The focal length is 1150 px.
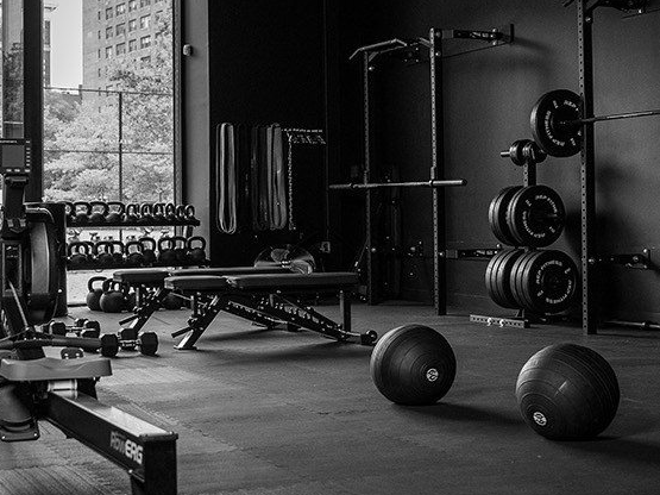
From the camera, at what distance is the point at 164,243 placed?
10.0 metres

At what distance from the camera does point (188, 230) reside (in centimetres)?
1042

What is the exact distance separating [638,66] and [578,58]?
491 mm

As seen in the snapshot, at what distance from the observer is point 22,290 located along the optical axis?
453 centimetres

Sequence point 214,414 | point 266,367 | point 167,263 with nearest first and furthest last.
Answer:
point 214,414
point 266,367
point 167,263

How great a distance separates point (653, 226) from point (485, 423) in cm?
379

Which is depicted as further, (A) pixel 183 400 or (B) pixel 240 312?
(B) pixel 240 312

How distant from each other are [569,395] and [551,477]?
548 millimetres

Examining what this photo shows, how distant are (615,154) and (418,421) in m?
4.21

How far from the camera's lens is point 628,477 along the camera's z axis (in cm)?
362

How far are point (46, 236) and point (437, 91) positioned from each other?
5288 millimetres

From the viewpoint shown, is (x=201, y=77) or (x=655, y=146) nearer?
(x=655, y=146)

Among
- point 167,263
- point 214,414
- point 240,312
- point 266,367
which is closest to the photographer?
point 214,414

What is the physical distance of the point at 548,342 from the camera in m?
7.22

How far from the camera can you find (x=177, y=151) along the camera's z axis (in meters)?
10.7

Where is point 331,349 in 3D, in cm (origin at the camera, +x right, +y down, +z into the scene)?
(0, 60, 694)

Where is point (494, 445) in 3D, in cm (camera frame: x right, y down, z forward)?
(57, 69, 411)

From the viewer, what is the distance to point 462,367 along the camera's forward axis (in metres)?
6.12

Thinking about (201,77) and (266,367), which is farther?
(201,77)

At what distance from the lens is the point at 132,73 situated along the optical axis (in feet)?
34.4

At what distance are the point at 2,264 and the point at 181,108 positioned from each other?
6.28 m

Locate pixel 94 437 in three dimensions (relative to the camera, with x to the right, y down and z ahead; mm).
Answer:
(-634, 507, 3084)

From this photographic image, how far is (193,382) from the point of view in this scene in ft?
18.6
